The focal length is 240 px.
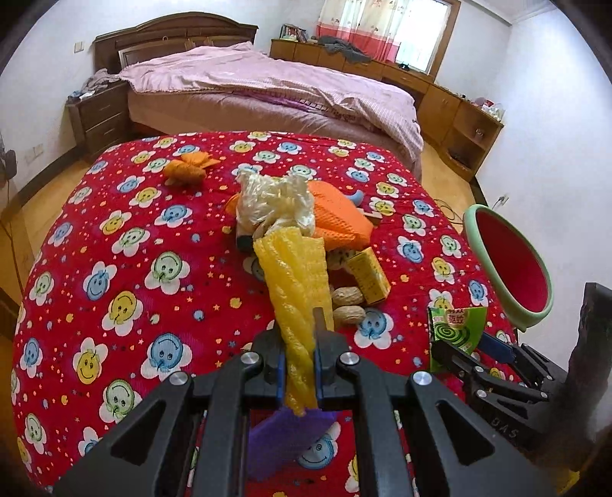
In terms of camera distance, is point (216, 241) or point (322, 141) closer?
point (216, 241)

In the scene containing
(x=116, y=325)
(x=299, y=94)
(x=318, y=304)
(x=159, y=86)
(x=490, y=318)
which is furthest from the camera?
(x=159, y=86)

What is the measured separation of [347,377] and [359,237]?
13.1 cm

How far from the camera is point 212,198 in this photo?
0.241 m

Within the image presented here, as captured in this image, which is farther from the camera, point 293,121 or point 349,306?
point 293,121

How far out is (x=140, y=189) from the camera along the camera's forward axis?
233mm

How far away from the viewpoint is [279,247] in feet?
0.321

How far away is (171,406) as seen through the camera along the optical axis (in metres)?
0.050

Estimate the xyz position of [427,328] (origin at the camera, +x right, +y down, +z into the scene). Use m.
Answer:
(0.114, 0.069, 0.186)

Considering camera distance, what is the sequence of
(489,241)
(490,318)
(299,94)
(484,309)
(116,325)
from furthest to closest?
(299,94) → (489,241) → (490,318) → (484,309) → (116,325)

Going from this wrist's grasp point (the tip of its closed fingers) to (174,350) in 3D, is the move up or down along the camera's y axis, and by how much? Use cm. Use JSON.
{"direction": "down", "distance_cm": 3.4}

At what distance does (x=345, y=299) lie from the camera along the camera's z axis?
0.584 feet

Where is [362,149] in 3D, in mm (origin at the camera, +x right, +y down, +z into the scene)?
(112, -196, 406)

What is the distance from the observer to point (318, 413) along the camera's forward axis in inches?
4.26

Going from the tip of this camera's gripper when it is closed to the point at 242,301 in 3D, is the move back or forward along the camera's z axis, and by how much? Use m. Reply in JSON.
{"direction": "forward", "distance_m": 0.043}

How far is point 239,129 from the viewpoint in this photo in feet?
3.140

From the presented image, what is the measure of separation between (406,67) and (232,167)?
3402 mm

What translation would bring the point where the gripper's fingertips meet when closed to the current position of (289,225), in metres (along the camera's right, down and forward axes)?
(-0.009, -0.053, 0.026)

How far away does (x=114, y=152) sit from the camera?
0.279 metres

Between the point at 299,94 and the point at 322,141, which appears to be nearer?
the point at 322,141

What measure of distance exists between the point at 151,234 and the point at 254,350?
0.175 meters

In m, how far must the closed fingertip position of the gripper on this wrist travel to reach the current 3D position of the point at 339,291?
0.059

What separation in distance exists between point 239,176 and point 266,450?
0.615 feet

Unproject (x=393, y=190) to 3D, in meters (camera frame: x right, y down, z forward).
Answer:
(0.134, -0.093, 0.324)

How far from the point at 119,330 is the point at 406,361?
0.229 m

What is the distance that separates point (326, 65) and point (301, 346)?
349.1 cm

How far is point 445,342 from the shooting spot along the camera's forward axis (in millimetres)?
148
